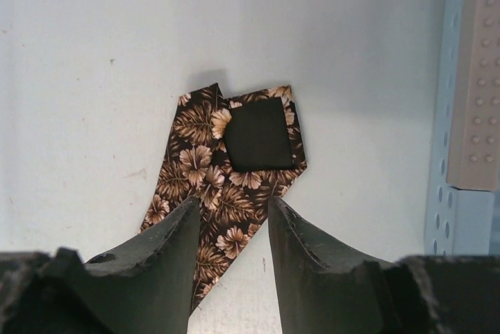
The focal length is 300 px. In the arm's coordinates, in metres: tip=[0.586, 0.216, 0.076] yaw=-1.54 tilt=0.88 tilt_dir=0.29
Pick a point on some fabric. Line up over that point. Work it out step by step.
Fabric: pixel (234, 165)
Where the gripper would land: (257, 190)
Error right in the picture ≈ -0.017 m
Error up in the picture ≈ 0.017 m
Picture right, in the arm's axes = (cos(yaw), sin(yaw)) = (cos(-1.54), sin(-1.54)) = (0.031, -1.000)
Picture up, in the arm's axes = (-sin(yaw), cos(yaw)) = (1.000, 0.031)
Move = error right × picture right + error up × picture up = -0.017 × (0.031, -1.000) + 0.017 × (1.000, 0.031) = (0.016, 0.018) m
Goal = tip + move = (0.586, 0.216) + (0.016, 0.018) = (0.602, 0.234) m
Length of the move = √(0.016² + 0.018²) = 0.024 m
Lined up to begin with (within 0.02 m)? 0.024 ≥ 0.02, so no
